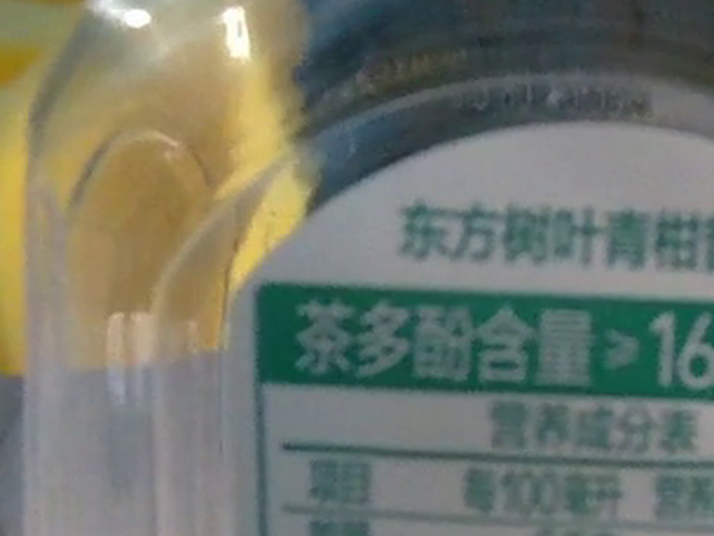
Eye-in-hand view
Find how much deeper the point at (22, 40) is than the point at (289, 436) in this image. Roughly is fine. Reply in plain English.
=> It's 2 cm farther away.
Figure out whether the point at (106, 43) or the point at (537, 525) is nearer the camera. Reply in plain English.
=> Closer: the point at (537, 525)
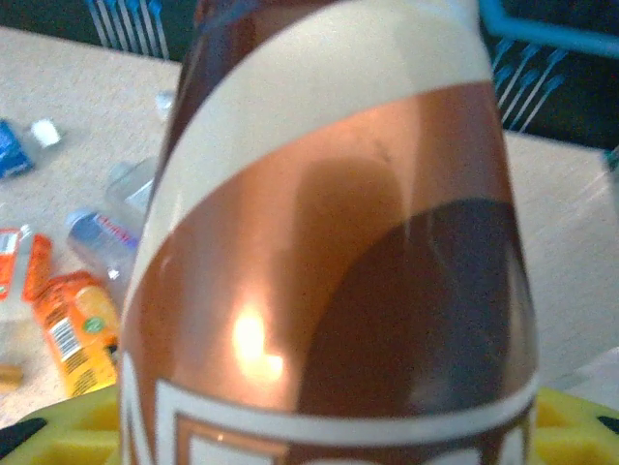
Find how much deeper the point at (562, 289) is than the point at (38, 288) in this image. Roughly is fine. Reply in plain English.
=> It's 9 cm farther away.
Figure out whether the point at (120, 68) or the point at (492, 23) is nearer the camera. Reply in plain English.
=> Closer: the point at (492, 23)
